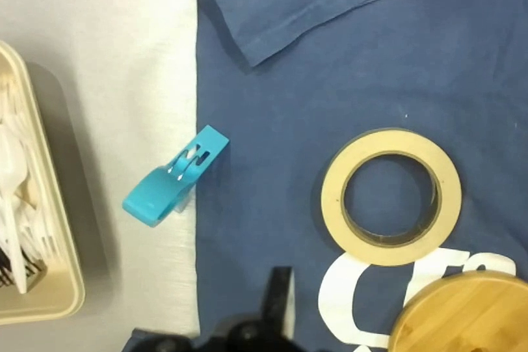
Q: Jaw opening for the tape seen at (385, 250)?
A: About 11.4cm.
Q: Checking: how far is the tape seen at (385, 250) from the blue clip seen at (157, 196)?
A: About 19.4cm.
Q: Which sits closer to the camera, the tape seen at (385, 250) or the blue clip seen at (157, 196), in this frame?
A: The blue clip.
